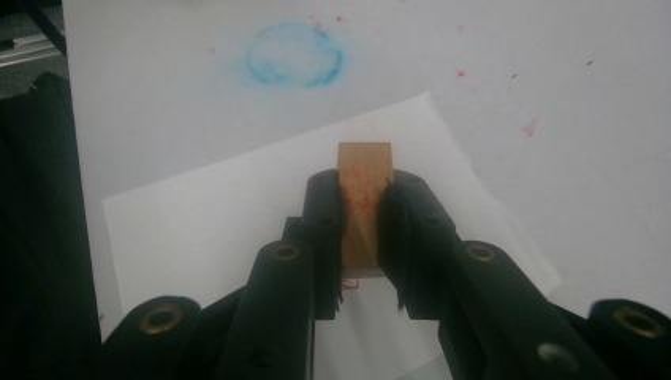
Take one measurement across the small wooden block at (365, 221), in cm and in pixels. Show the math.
True size ≈ 3.7 cm
Endpoints: (365, 143), (365, 276)
Size in pixels = 276 - 143 = 133 px
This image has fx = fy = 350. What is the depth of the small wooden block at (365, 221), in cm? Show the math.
Depth = focal length * true size / size in pixels = 350 * 3.7 / 133 = 9.7 cm
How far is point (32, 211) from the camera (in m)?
0.13
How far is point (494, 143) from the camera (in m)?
0.16
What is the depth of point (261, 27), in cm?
18.1
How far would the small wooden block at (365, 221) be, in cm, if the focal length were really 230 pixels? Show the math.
Depth = focal length * true size / size in pixels = 230 * 3.7 / 133 = 6.4 cm
